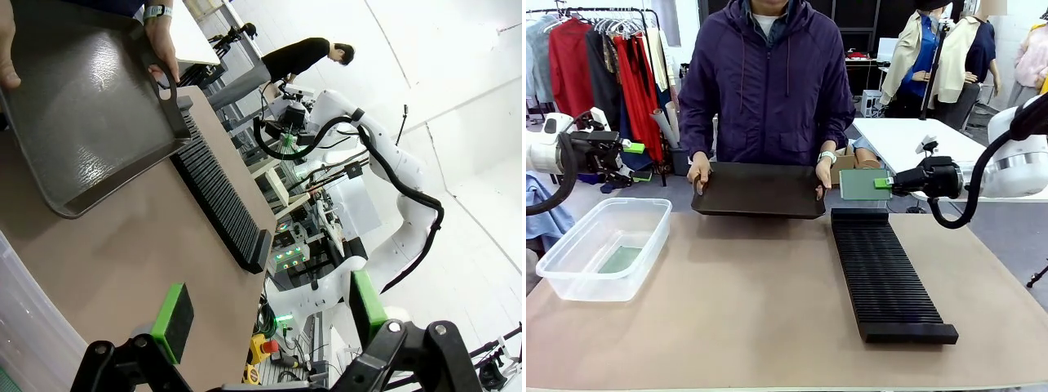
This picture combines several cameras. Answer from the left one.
Report the depth value at the rack located at 221,197. A rough figure will do. The camera is 0.8 metres from the rack located at 221,197.
Measure the straight-line distance from the tray located at 83,107 to the rack located at 221,197. A rough figure will do. About 0.4 metres, straight-line.
Is the tray located at 83,107 or is the spot at 469,21 the farther one from the camera? Looks like the spot at 469,21.
What's the camera's distance to the spot at 227,68? A rough figure will do. Its depth is about 3.6 metres.
Which is closer: the spot at 129,300, the spot at 473,137? The spot at 129,300 is closer to the camera.
which one closer to camera, the spot at 476,135 or the spot at 475,46? The spot at 475,46 is closer to the camera.
